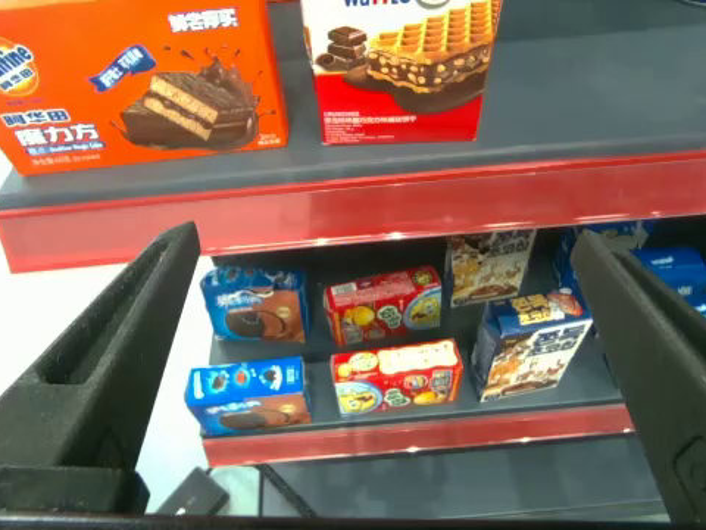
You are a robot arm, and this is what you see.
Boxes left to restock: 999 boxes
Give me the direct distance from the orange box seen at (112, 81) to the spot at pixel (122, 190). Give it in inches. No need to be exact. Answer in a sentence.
The segment joining the orange box seen at (112, 81) and the spot at pixel (122, 190) has a length of 2 in.

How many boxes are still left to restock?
There are 999 boxes left to restock.

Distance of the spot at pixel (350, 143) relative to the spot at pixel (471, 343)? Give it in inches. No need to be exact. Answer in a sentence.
The direct distance between the spot at pixel (471, 343) and the spot at pixel (350, 143) works out to 15 in.

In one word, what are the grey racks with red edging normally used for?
Display

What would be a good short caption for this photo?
Gripper facing shelves of boxed snacks

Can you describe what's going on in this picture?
A gripper with two dark fingers is facing a grey shelf unit with red edges. Larger snack boxes stand on the upper shelf, and smaller blue, red and dark-coloured snack boxes sit on the shelf below. The gripper's fingers aren't holding anything.

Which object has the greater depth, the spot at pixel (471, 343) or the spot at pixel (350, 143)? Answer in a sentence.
Between the spot at pixel (471, 343) and the spot at pixel (350, 143), the more distant from the lens is the spot at pixel (471, 343).

